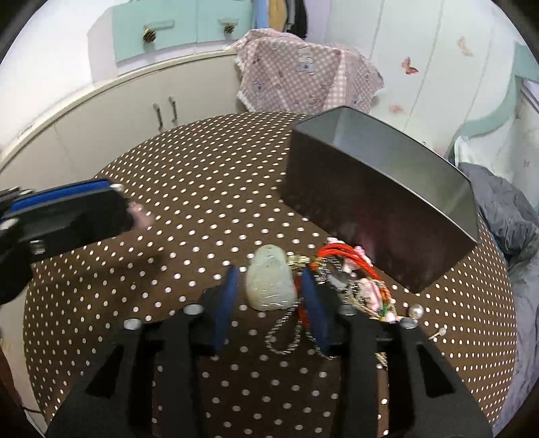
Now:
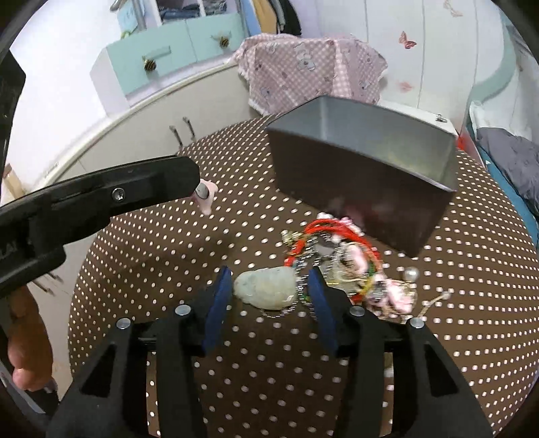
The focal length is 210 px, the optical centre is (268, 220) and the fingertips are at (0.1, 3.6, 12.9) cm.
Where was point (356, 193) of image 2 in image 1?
[370, 220]
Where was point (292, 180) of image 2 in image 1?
[303, 193]
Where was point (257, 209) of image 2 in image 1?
[258, 220]
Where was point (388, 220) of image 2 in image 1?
[399, 255]
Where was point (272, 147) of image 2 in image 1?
[291, 151]
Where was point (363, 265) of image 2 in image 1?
[375, 302]
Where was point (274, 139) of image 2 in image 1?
[296, 144]
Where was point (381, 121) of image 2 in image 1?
[397, 144]
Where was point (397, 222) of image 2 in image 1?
[408, 259]
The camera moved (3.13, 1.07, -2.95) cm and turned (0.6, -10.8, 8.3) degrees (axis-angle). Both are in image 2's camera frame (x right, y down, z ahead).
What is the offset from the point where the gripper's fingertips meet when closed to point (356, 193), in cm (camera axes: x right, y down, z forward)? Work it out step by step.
In image 1: (370, 220)
Lens distortion: too large to triangulate
Estimated depth ≈ 12.8 cm
Right of the camera ≈ 5.7 cm
Down from the camera ≈ -1.8 cm
From the fingertips = (right, down, depth) - fingertips = (5.7, -1.8, 12.8) - (0.1, 3.6, 12.9) = (5.6, -5.4, -0.1) cm
Would closing now pinch that exact spot? no
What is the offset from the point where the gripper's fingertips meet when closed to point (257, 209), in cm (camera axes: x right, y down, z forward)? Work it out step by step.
In image 1: (258, 220)
Lens distortion: small
Corrected for the turn = (258, 220) rotated by (-0.6, 10.8, -8.3) degrees = (298, 221)
Shift in x = 298 - 257 = 41 px
Pixels from centre = 298 - 268 = 30 px
Depth = (focal length · move right - pixels from centre · move ahead) / shift = (210 · 3.13 - 30 · (-2.95)) / 41 = (657.3 - (-88.5)) / 41 = 745.8 / 41 = 18.2 cm
Right of the camera = (x - centre x) · depth / focal length = (257 - 268) · 18.2 / 210 = -1.0 cm
Down from the camera = (y - centre y) · depth / focal length = (209 - 220) · 18.2 / 210 = -1.0 cm
From the fingertips = (right, down, depth) - fingertips = (-1.0, -1.0, 18.2) - (0.1, 3.6, 12.9) = (-1.1, -4.6, 5.3) cm
Would closing now pinch that exact spot? no
